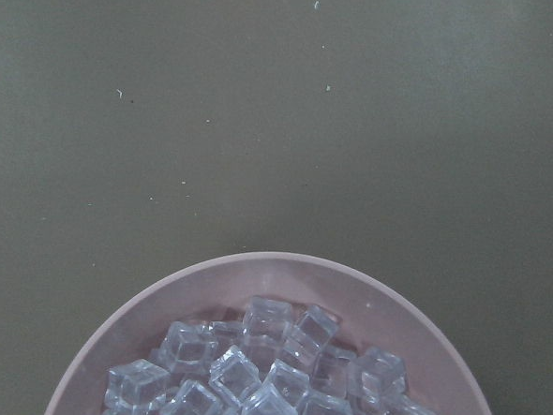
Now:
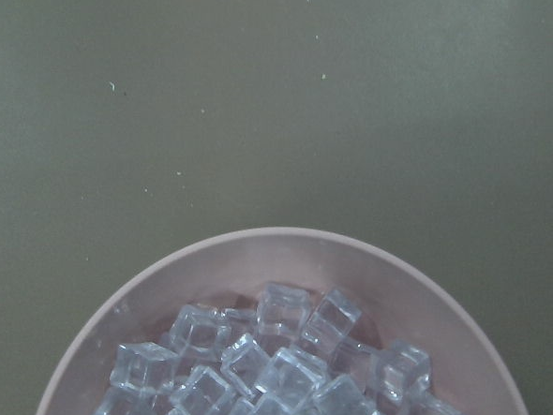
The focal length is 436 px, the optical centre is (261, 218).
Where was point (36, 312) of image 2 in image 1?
[37, 316]
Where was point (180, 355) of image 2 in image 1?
[170, 371]
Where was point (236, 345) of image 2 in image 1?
[224, 357]
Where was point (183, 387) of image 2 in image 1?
[173, 401]
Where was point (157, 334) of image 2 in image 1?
[148, 351]
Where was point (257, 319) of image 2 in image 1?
[243, 331]
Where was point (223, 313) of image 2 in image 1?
[211, 326]
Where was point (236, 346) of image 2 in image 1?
[224, 358]
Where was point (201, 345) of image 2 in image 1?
[191, 359]
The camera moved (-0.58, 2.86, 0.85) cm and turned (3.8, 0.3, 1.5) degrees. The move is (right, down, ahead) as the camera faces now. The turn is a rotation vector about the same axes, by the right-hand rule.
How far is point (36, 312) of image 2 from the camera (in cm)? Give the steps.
In image 1: (37, 316)
Lens distortion: small
Corrected for the turn = (37, 316) rotated by (-3.8, -0.3, -1.5) degrees = (33, 353)
Disparity in y = 353 - 312 = 41 px
Pixels from centre = 353 - 218 = 135 px
Depth = (focal length * move down - pixels from centre * move ahead) / disparity = (436 * 2.86 - 135 * 0.85) / 41 = (1246.96 - 114.75) / 41 = 1132.21 / 41 = 27.6 cm
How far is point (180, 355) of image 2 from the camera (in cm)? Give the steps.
In image 1: (170, 371)
Lens distortion: small
Corrected for the turn = (170, 371) rotated by (-3.8, -0.3, -1.5) degrees = (170, 407)
Disparity in y = 407 - 355 = 52 px
Pixels from centre = 407 - 218 = 189 px
Depth = (focal length * move down - pixels from centre * move ahead) / disparity = (436 * 2.86 - 189 * 0.85) / 52 = (1246.96 - 160.65) / 52 = 1086.31 / 52 = 20.9 cm
